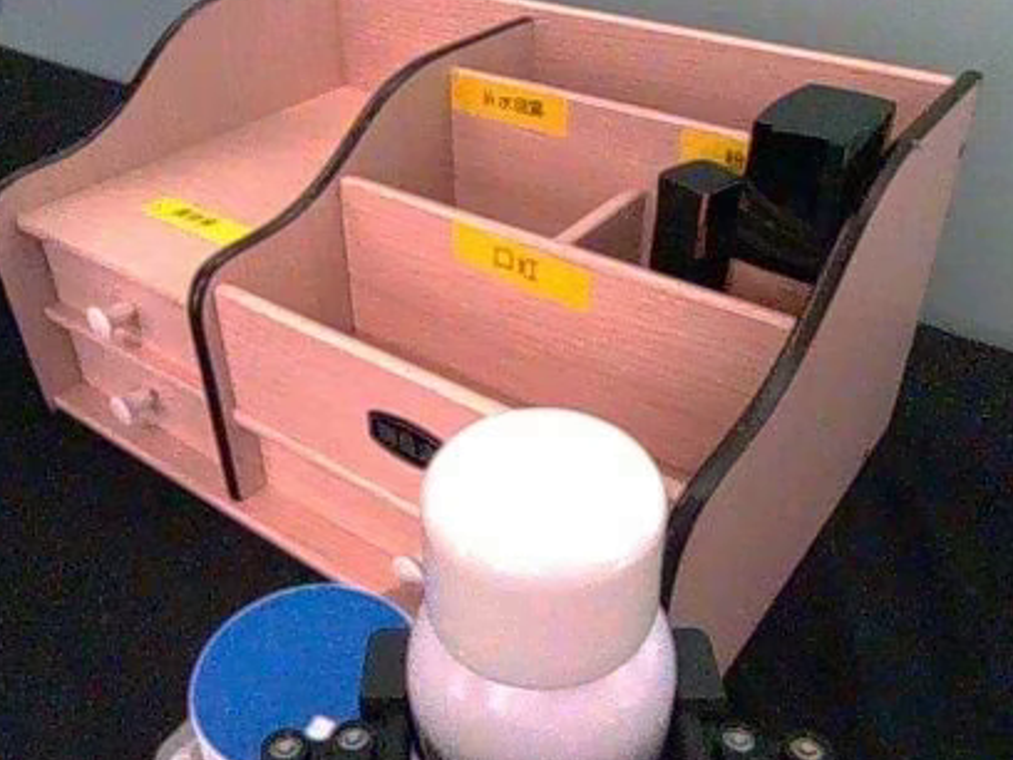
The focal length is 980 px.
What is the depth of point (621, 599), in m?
0.125
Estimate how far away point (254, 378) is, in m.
0.303
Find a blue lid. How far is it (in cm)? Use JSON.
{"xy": [281, 666], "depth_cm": 22.2}
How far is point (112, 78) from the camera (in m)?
0.735
